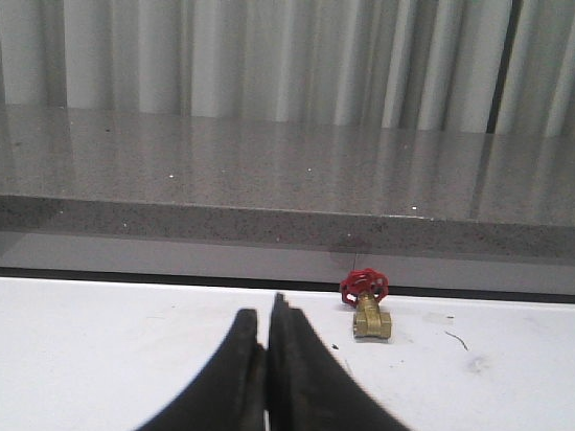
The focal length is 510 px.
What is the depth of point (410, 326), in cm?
52.5
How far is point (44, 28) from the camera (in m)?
1.104
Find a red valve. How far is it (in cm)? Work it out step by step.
Location: (361, 281)
Edges: (340, 290), (388, 282)
Apparent size = sqrt((388 - 340)^2 + (290 - 282)^2) = 49 px
Physical size ≈ 5.1 cm
Distance = focal length * physical size / apparent size = 510 * 5.1 / 49 = 53.1 cm
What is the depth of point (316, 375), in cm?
8.8
